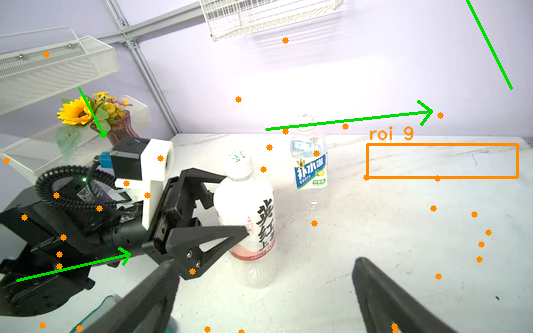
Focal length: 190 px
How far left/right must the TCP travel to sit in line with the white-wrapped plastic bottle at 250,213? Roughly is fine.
left 15 mm

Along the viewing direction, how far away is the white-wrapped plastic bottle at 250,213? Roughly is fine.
203 mm

